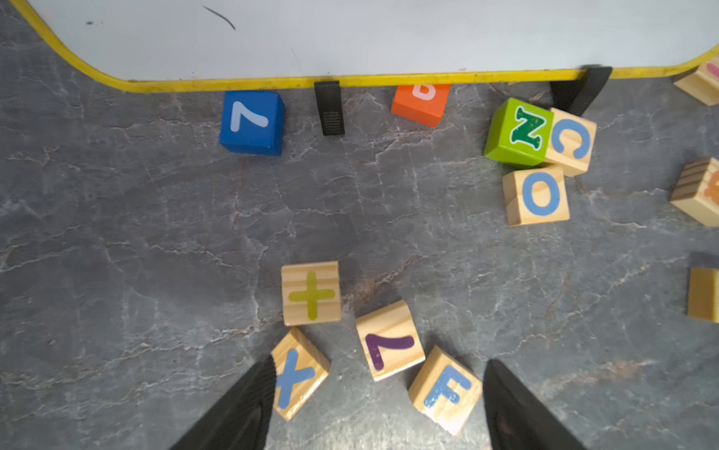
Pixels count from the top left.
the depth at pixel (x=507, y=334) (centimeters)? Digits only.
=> 16.3
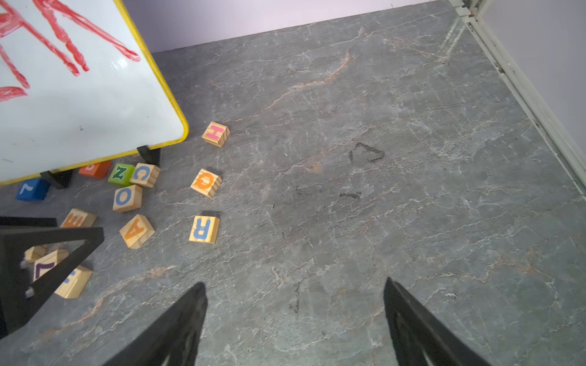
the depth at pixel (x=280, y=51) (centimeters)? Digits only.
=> 39.6
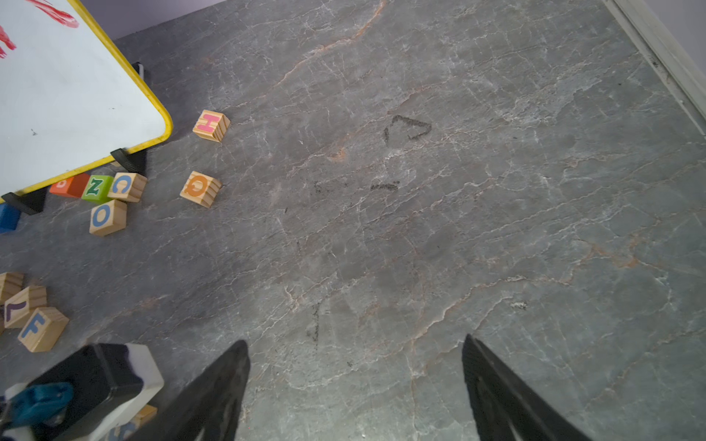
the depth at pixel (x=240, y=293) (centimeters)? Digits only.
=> 23.7
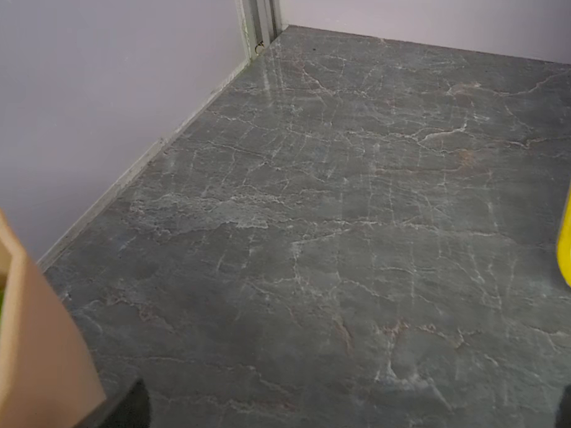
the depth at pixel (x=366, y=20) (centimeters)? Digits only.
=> 41.6
